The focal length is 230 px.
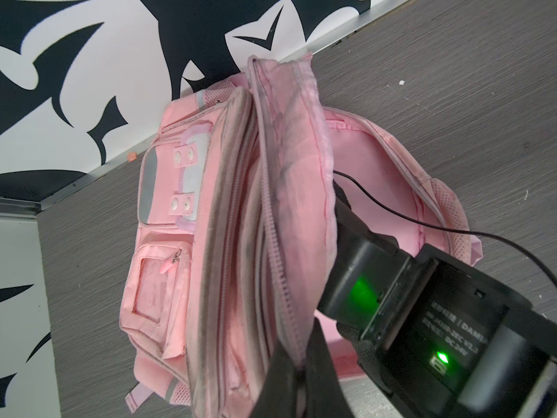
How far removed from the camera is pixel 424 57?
12.69 inches

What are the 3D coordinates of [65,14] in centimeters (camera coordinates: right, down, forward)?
(-24.7, -21.1, 28.4)

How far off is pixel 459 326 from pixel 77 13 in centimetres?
45.7

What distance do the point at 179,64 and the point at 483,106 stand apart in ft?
1.460

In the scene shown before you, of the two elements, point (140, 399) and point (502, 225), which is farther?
point (140, 399)

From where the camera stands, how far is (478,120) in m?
0.291

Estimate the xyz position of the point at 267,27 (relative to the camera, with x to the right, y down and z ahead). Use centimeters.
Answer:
(-1.6, -26.3, 35.6)

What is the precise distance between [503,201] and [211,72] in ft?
1.512

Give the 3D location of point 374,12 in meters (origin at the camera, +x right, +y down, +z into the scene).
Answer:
(0.154, -0.295, 0.355)

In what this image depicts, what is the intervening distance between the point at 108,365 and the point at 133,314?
15.1 centimetres

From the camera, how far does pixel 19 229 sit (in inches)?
20.60

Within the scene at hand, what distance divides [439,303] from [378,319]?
3.4 cm

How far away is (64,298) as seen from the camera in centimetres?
46.6

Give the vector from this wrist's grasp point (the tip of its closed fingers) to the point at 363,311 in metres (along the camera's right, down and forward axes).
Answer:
(0.044, 0.008, 0.041)

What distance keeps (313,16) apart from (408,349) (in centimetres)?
42.7

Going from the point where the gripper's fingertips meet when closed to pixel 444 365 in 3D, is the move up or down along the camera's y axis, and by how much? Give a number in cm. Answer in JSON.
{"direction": "down", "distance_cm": 2.1}

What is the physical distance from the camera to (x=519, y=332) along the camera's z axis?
91 millimetres

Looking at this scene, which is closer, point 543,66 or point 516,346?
point 516,346

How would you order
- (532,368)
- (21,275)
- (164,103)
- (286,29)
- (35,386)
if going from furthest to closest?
(21,275) → (35,386) → (164,103) → (286,29) → (532,368)

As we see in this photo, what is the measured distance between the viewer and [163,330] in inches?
12.43

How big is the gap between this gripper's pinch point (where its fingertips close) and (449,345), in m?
0.077

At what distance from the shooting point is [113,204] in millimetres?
463

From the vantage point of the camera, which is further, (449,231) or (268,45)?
(268,45)

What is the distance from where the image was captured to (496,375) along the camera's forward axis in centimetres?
9.2

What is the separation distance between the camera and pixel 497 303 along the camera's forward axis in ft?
0.327

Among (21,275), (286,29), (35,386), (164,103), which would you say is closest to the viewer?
(286,29)

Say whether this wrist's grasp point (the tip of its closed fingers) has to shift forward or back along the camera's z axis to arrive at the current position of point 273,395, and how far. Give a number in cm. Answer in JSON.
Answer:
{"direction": "back", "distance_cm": 3.5}
